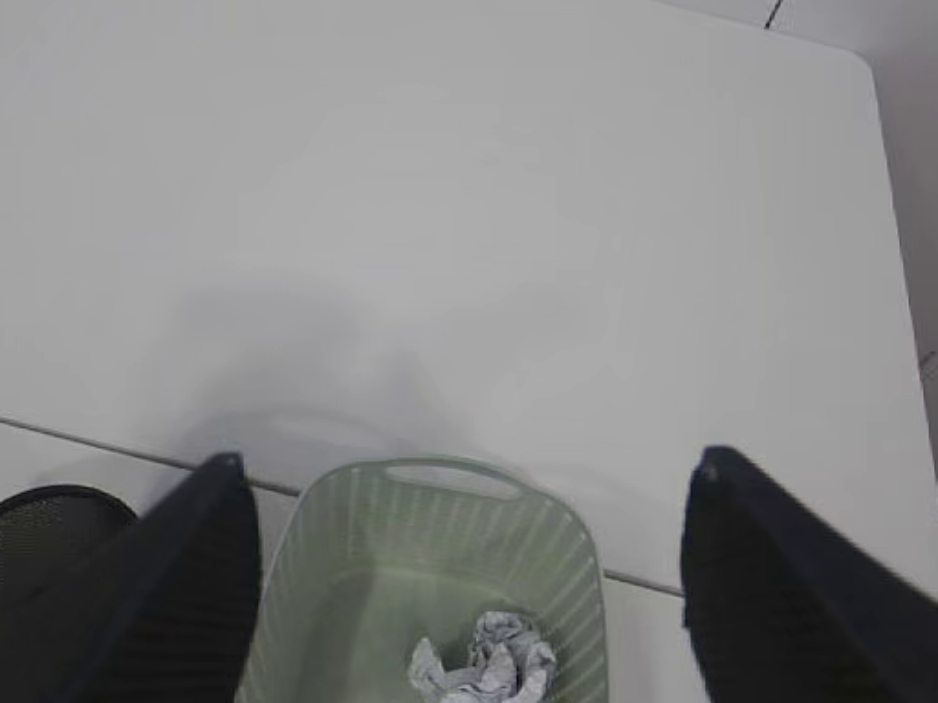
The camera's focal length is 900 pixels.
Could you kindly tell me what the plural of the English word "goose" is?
Geese
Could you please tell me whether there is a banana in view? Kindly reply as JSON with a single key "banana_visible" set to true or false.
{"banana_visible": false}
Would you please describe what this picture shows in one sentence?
Two dark gripper fingers are held over a white surface, with a pale green ribbed basket holding crumpled paper between them and a black mesh object at the left edge.
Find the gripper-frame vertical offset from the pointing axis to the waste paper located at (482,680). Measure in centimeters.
Down: 26.1 centimetres
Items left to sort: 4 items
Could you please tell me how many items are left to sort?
4 items
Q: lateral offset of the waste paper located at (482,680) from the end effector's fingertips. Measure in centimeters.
Right: 1.0 centimetres
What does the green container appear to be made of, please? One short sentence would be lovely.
The green container seems to be made of plastic.
